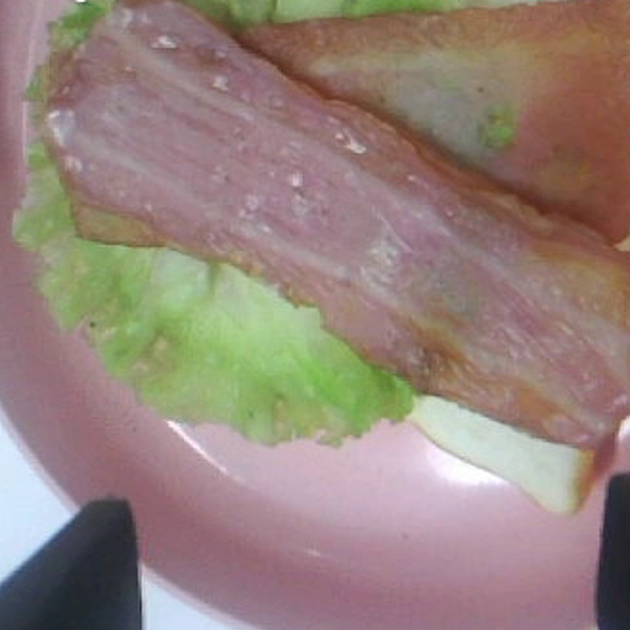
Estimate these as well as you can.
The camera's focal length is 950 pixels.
> To bring the lettuce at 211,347 to the sandwich, is the motion to the right or to the left in the image?
Right.
> Which side of the image would the lettuce move toward on its way to the plate at 378,548, the left or the right?
Right.
> Does the lettuce need to move down or up in the image so that it reaches the plate at 378,548?
Down.
> In which direction, left or right, would the pink ham slice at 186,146 need to slide to be horizontally centred in this wrist-camera image?
Right.
> Which vertical direction, in this photo, should the gripper move to put distance between itself and the pink ham slice?
Down.
